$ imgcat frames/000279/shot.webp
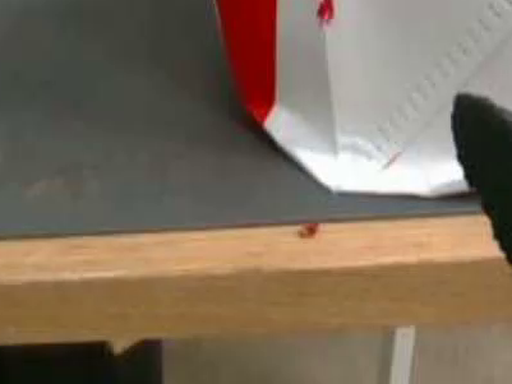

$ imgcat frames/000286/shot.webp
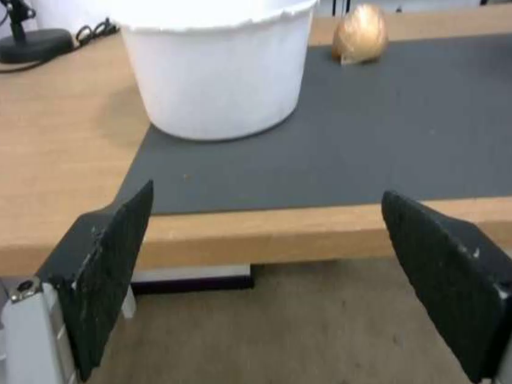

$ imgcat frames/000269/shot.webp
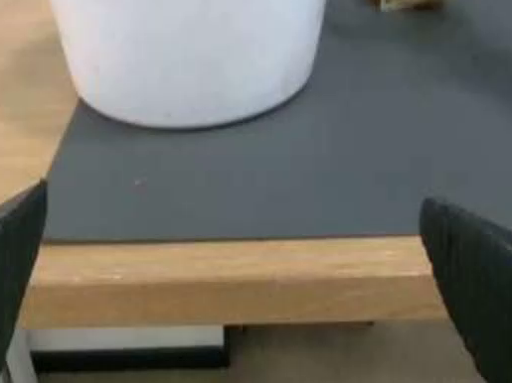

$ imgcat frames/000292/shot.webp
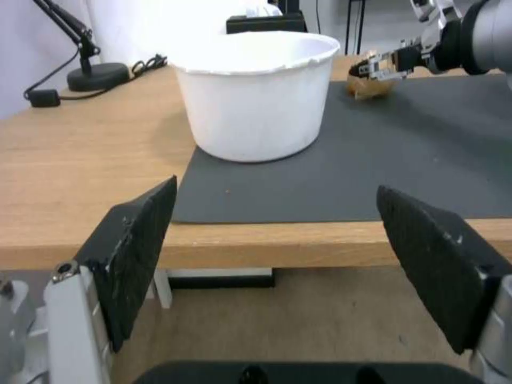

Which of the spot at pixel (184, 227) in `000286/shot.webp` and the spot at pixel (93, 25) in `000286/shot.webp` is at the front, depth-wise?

the spot at pixel (184, 227) in `000286/shot.webp`

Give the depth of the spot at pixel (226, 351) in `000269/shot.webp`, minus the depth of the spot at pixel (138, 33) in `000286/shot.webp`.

91.9 cm

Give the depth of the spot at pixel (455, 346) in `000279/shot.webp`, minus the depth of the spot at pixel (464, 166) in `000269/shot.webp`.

109.4 cm

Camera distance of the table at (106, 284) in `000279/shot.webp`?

approx. 24.5 cm

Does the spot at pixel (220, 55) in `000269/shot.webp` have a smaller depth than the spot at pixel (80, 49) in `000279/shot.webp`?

yes

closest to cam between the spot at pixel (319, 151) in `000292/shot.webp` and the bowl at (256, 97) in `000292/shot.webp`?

the bowl at (256, 97) in `000292/shot.webp`

